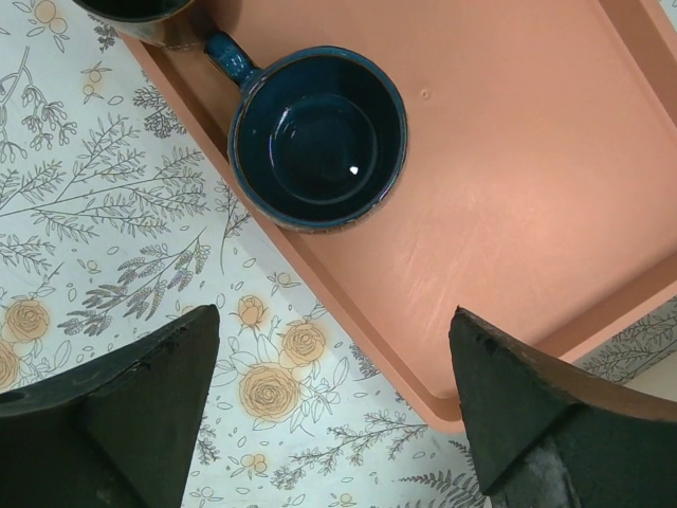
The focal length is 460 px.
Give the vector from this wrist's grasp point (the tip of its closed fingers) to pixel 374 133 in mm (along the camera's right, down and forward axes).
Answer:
(20, -77, 67)

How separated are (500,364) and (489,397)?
12 mm

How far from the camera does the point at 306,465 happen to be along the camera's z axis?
30.4 centimetres

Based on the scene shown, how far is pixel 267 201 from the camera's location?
0.661 ft

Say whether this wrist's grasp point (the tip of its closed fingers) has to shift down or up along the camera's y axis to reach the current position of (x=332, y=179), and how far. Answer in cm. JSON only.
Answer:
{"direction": "up", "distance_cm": 5.8}

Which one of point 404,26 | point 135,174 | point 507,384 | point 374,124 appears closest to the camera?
point 507,384

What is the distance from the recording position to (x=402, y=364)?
0.886ft

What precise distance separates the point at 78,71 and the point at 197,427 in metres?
0.235

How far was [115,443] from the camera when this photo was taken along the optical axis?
8.1cm

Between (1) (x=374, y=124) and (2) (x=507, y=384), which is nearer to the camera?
(2) (x=507, y=384)

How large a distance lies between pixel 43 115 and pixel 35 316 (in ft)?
0.409

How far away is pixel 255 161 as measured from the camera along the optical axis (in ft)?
0.689

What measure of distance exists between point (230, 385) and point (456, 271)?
0.162 meters

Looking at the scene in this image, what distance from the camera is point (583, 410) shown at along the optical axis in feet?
0.223

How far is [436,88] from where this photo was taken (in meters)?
0.255

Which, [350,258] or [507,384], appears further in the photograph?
[350,258]

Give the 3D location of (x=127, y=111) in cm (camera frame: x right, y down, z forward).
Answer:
(-12.5, -8.4, 26.8)

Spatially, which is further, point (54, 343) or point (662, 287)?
point (54, 343)

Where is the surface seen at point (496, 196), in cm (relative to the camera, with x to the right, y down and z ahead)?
(9.2, -3.3, 26.4)

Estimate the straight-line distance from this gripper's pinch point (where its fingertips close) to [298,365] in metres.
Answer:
0.155

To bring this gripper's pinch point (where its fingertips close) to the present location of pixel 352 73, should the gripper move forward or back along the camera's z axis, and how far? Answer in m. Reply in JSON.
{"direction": "forward", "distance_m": 0.048}

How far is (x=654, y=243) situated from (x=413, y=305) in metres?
0.148

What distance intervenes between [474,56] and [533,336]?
0.168 metres

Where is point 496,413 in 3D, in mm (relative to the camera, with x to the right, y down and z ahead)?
(36, 36, 102)

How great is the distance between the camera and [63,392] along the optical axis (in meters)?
0.077

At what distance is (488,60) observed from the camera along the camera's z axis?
253 mm

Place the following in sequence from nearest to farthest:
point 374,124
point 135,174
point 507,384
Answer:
point 507,384
point 374,124
point 135,174
